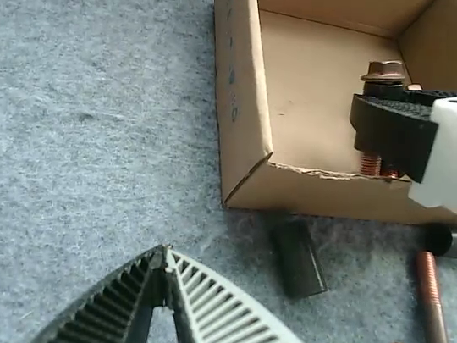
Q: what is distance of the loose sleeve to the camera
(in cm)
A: 17.9 cm
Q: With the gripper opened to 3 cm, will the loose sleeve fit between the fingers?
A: yes
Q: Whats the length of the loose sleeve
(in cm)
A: 3.7 cm
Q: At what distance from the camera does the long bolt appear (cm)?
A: 19.0 cm
